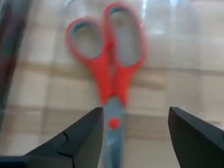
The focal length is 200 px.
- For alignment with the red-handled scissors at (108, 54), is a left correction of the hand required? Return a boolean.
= True
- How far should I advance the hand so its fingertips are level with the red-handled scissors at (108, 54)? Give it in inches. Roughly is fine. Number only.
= 3
